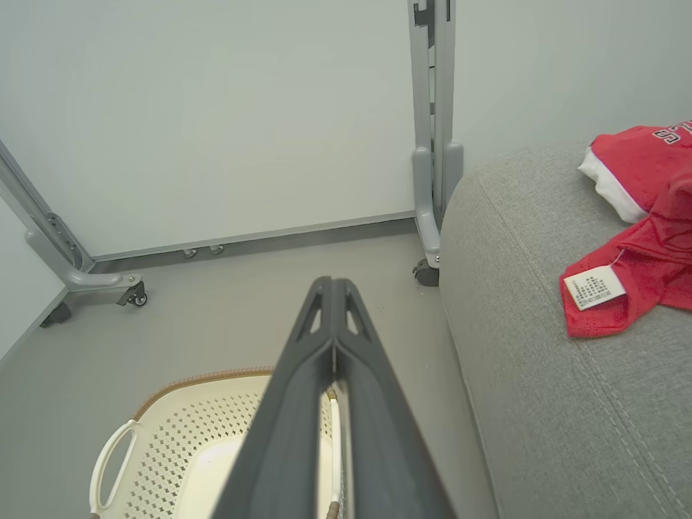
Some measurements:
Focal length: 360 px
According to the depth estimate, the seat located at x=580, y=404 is 0.245m from the camera.
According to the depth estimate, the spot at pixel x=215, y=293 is 0.923m from the camera.
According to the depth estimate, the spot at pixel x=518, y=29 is 0.686m from the camera.
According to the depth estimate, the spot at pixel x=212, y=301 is 0.901m from the camera.
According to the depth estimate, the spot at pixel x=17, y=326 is 0.757m from the camera.
